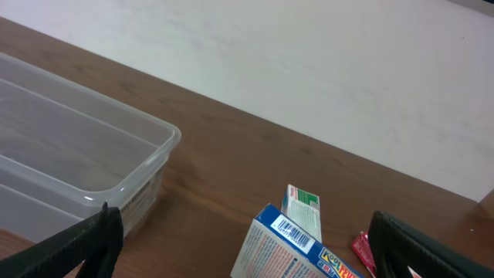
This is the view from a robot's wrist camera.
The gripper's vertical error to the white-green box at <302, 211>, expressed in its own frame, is 15.8 centimetres down.
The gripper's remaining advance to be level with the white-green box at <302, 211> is 19.3 centimetres.
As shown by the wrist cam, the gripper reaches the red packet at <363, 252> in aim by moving down.
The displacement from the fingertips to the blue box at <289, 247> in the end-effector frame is 3.4 centimetres to the right, 8.3 centimetres down and 6.6 centimetres forward.
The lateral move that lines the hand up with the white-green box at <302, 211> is 7.6 centimetres to the right.
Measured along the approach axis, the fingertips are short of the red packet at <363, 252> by 16.6 centimetres.
